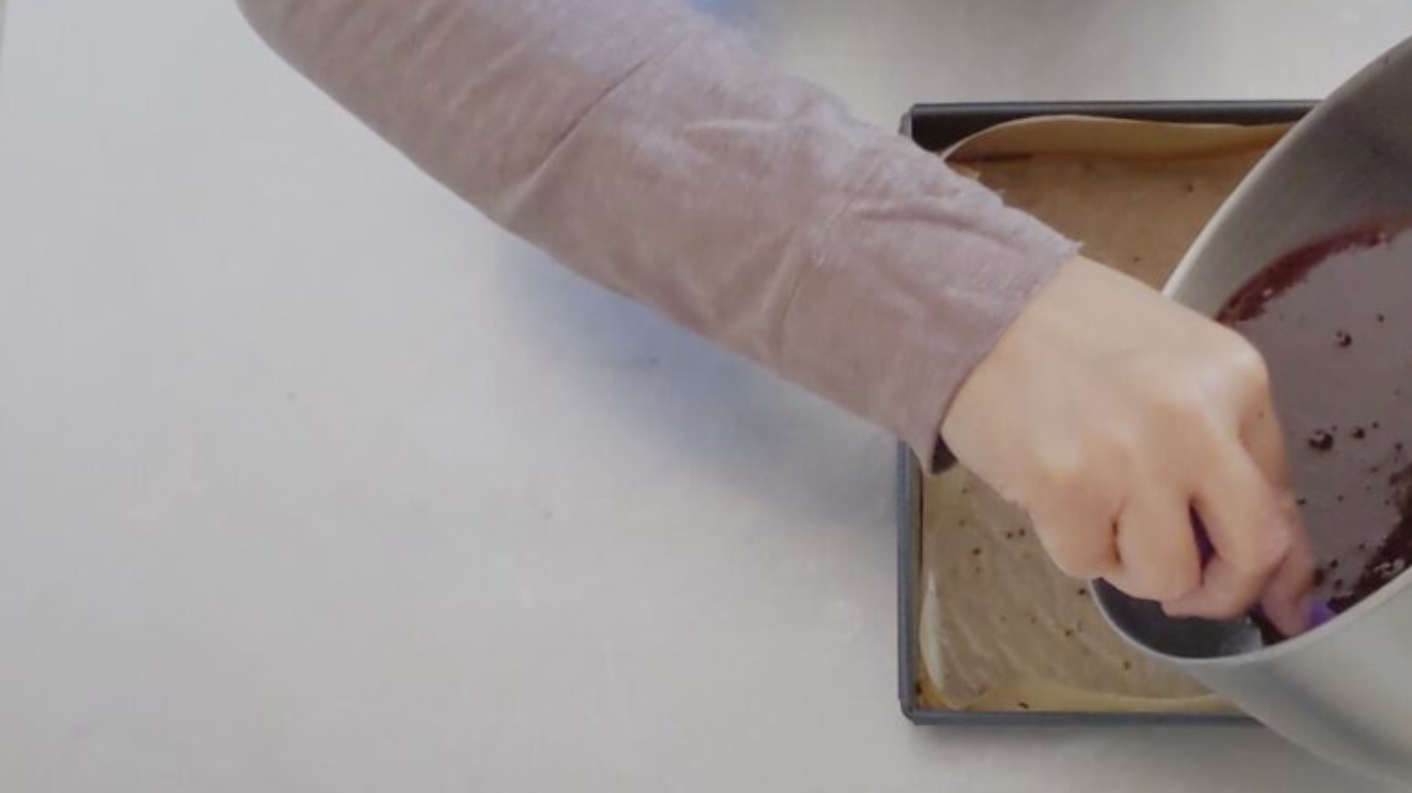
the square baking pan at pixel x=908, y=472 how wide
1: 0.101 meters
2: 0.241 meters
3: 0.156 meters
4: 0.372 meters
2: 0.241 meters
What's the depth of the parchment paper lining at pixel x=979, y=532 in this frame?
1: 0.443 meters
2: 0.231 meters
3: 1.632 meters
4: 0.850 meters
4: 0.850 meters
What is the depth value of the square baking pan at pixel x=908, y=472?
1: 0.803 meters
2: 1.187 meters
1: 0.803 meters
